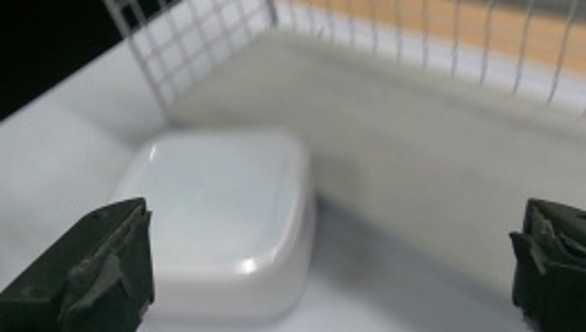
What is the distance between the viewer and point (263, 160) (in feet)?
0.995

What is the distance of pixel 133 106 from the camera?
49.0cm

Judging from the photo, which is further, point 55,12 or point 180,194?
point 55,12

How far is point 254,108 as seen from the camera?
1.387 feet

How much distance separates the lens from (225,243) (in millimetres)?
264

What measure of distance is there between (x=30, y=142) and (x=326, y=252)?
1.106 feet

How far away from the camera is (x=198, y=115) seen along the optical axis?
43.3 cm

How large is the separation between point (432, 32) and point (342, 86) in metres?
0.102

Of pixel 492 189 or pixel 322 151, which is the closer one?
pixel 492 189

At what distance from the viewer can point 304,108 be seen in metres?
0.408

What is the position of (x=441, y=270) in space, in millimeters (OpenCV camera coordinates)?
(90, 64, 294)

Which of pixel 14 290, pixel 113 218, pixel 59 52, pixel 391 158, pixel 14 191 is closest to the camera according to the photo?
pixel 14 290

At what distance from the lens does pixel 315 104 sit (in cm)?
40.9

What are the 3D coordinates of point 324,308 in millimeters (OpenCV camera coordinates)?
(19, 87, 293)

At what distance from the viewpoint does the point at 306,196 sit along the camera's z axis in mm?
291

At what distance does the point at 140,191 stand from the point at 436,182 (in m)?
0.192

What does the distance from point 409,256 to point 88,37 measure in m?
0.644
